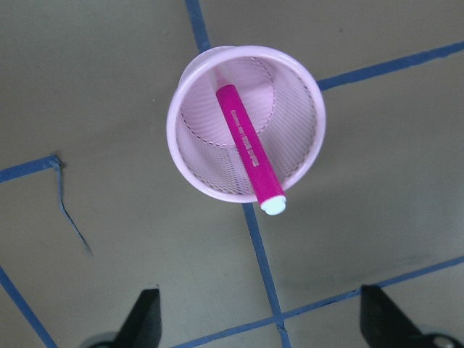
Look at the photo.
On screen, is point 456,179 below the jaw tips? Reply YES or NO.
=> NO
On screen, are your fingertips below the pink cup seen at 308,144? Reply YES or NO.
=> YES
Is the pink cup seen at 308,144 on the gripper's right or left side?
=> right
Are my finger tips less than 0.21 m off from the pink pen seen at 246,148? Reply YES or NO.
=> YES
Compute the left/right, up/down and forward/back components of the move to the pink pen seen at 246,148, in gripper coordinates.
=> left 0.004 m, up 0.070 m, forward 0.053 m
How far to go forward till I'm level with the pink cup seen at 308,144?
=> 0.049 m
